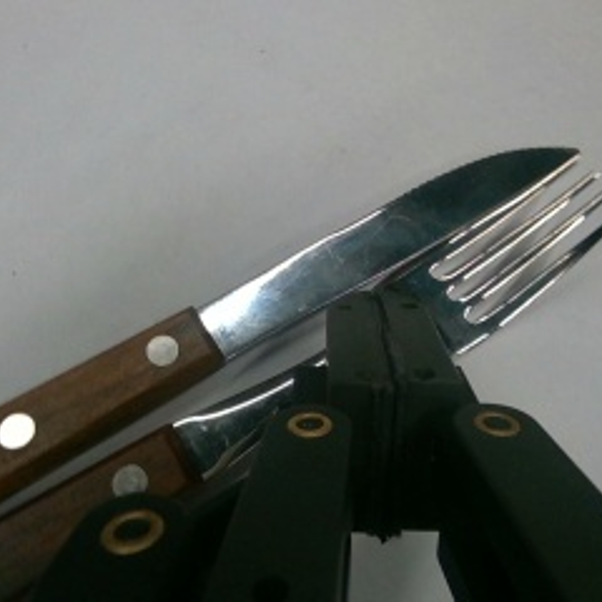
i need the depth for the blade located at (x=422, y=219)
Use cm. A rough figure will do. Looks like 11 cm.
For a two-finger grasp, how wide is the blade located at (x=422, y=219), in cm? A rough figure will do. 1 cm wide.
